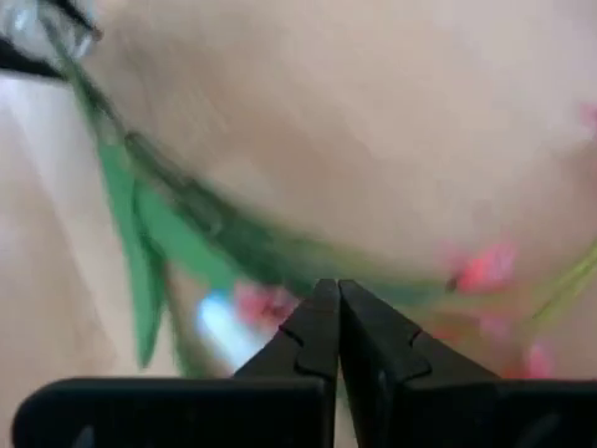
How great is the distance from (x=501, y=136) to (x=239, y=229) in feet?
0.410

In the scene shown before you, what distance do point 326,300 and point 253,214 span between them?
0.395ft

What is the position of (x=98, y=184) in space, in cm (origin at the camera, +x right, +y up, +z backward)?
(-13.0, 2.6, -25.9)

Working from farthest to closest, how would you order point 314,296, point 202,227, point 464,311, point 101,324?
1. point 101,324
2. point 202,227
3. point 464,311
4. point 314,296

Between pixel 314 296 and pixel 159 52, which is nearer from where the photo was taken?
pixel 314 296

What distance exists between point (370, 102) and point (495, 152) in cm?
5.8

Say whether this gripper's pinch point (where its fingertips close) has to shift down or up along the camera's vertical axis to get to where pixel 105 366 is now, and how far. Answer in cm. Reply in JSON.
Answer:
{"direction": "down", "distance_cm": 6.7}

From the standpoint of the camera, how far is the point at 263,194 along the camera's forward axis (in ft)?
0.665

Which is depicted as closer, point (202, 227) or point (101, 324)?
point (202, 227)

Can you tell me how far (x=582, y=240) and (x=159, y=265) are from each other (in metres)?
0.199

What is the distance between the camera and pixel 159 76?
24.4 cm

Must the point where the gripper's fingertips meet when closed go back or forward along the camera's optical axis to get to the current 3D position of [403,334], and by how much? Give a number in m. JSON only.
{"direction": "back", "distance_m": 0.037}

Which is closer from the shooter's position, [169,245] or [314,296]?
[314,296]

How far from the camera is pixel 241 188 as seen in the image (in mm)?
209

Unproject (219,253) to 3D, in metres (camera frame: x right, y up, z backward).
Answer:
(-0.040, -0.015, -0.204)

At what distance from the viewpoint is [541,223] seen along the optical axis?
147 mm

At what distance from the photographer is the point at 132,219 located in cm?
23.5

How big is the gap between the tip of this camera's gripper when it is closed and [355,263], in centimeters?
7.0

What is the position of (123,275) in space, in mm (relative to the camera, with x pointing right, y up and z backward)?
(-106, -31, -240)

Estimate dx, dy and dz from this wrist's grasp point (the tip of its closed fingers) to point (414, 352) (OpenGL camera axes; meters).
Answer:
(0.009, -0.002, 0.044)

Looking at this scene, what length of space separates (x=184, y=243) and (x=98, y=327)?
0.288ft

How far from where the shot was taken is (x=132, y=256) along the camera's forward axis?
235 millimetres

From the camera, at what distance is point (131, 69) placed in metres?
0.256

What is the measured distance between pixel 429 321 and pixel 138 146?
0.194m

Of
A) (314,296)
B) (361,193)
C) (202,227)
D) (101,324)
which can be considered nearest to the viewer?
(314,296)

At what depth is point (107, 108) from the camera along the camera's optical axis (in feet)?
0.862

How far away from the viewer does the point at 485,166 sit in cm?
15.8
